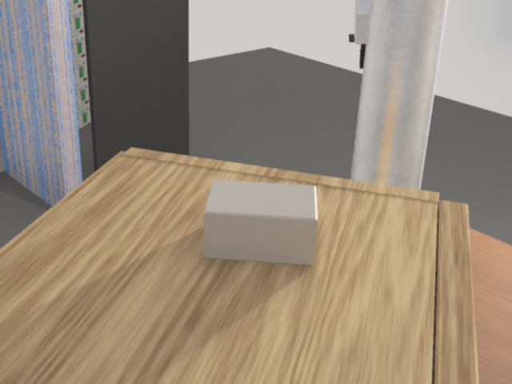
<question>Verify: the spot at <76, 50> has smaller depth from the camera than the block at <261, 222>. Reply YES or NO.</question>
<answer>NO</answer>
<question>camera to the spot at <313, 377> distance pls
Report lengths in centimeters.</question>
<answer>20.8</answer>
<question>Find the depth of the spot at <215, 230>. Report lengths in centimeters.</question>
<answer>26.3</answer>
<question>Give the depth of the spot at <197, 182> relative to the camera. Report lengths in centimeters.</question>
<answer>33.6</answer>
